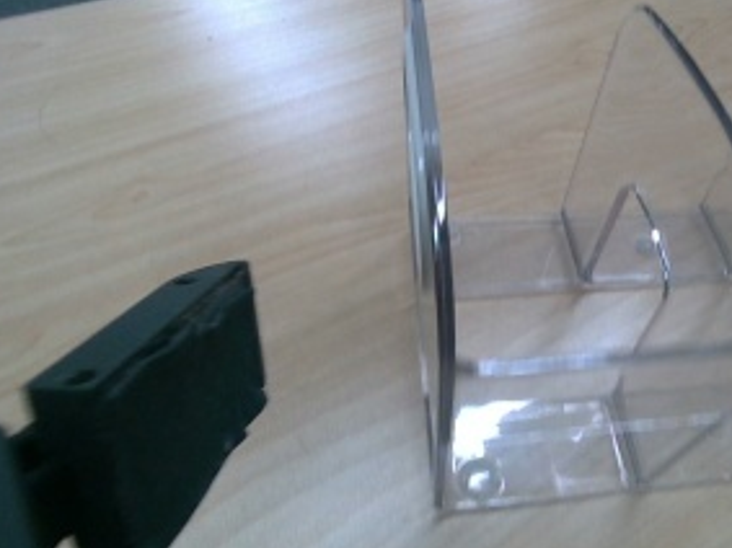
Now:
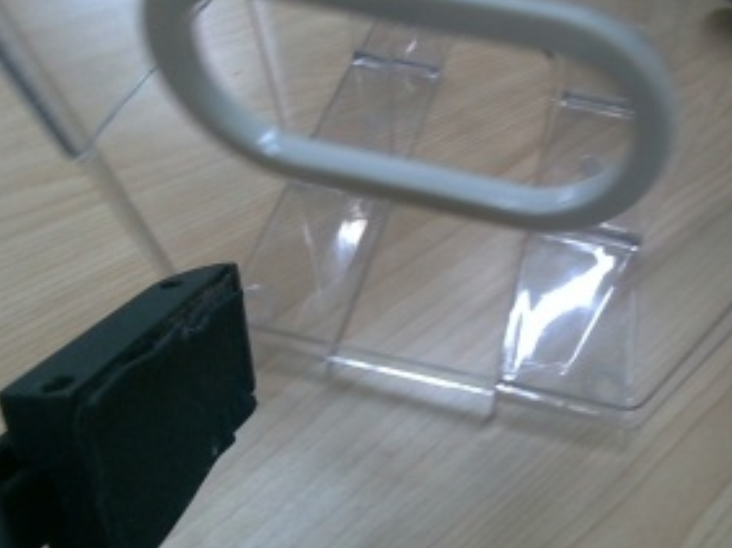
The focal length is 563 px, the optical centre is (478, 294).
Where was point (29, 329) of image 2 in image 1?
[327, 335]
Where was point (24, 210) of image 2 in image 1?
[313, 242]
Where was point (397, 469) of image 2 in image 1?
[602, 475]
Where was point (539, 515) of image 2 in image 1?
[712, 526]
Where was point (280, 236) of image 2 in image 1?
[502, 282]
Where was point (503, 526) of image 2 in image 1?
[684, 530]
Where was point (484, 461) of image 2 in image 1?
[669, 478]
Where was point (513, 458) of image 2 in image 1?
[691, 479]
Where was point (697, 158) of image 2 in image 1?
out of view
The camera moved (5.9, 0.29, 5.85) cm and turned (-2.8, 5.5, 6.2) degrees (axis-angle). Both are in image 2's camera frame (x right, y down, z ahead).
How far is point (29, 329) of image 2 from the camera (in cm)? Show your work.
Match in image 1: (327, 335)
Lens distortion: small
With the camera's turn undone = (327, 335) rotated by (2.8, -5.5, -6.2) degrees = (272, 328)
Parallax in x = 272 - 29 = 243 px
Pixels from centre = 272 - 478 = -206 px
Depth = (focal length * move right - pixels from centre * move ahead) / parallax = (563 * 5.9 - (-206) * 5.85) / 243 = (3321.7 - (-1205.1)) / 243 = 4526.8 / 243 = 18.6 cm
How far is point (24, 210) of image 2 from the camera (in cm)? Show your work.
Match in image 1: (313, 242)
Lens distortion: small
With the camera's turn undone = (313, 242) rotated by (2.8, -5.5, -6.2) degrees = (245, 234)
Parallax in x = 245 - 24 = 221 px
Pixels from centre = 245 - 478 = -233 px
Depth = (focal length * move right - pixels from centre * move ahead) / parallax = (563 * 5.9 - (-233) * 5.85) / 221 = (3321.7 - (-1363.05)) / 221 = 4684.75 / 221 = 21.2 cm
